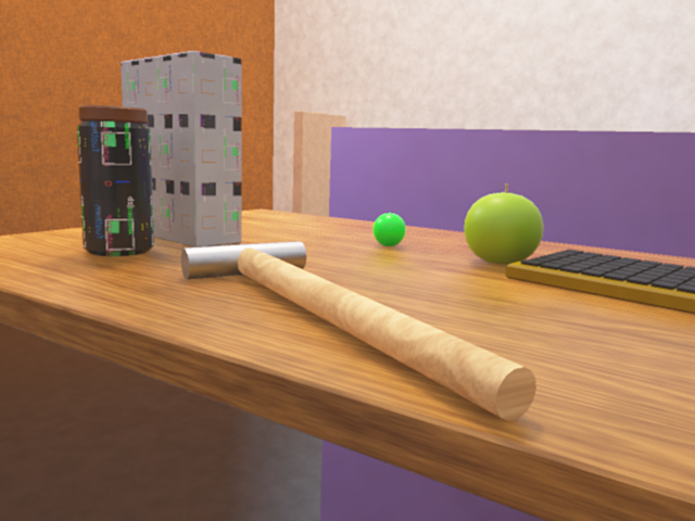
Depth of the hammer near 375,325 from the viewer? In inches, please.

Roughly 13.1 inches

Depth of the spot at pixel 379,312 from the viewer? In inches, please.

Roughly 13.3 inches

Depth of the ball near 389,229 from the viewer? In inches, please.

Roughly 27.1 inches

